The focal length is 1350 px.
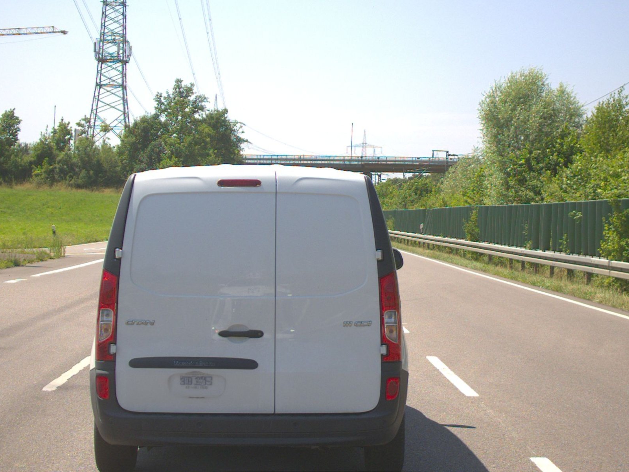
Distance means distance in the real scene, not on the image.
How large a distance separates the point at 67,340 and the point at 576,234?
61.0 ft

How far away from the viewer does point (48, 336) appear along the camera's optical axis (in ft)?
53.3

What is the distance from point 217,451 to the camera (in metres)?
7.00

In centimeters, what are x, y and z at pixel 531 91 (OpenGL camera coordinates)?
(858, 570, -5337)

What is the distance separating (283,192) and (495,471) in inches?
85.5

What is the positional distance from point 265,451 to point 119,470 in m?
0.89

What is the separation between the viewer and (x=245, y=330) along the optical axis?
23.2 feet

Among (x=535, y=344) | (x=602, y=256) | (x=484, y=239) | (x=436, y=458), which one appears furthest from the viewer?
(x=484, y=239)

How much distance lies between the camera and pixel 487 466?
27.0 feet

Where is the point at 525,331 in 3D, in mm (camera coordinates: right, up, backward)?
(2823, -1265, -18017)

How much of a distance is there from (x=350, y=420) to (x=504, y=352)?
327 inches

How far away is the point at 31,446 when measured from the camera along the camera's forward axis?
8719 millimetres

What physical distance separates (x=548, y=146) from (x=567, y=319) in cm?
3191

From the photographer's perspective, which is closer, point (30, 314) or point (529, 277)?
point (30, 314)

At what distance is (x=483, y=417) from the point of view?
10134 mm

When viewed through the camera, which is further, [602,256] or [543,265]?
[543,265]

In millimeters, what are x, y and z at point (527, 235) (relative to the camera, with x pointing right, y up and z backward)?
(6094, 12, -38525)

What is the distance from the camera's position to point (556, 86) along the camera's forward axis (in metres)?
53.5

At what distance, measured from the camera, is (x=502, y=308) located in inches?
868

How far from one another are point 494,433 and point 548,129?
43.0 m

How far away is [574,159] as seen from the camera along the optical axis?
50.5 m

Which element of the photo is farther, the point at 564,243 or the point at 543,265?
the point at 543,265

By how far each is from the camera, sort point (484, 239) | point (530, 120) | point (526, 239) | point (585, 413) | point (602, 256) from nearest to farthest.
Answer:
point (585, 413)
point (602, 256)
point (526, 239)
point (484, 239)
point (530, 120)
